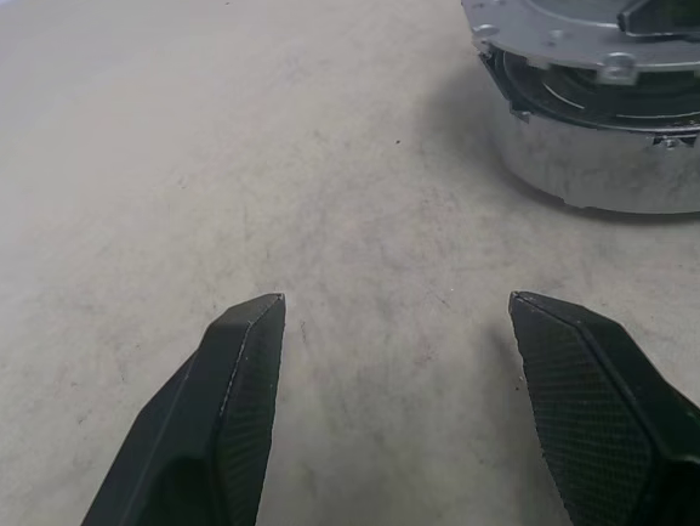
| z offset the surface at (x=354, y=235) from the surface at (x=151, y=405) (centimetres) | 7.0 |
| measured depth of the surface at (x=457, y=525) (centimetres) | 8.4 |
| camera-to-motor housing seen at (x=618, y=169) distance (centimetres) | 10.8 |
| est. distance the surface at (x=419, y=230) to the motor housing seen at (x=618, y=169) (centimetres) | 5.0 |
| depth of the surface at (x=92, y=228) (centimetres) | 16.2 |
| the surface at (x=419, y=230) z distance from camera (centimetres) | 13.3 |
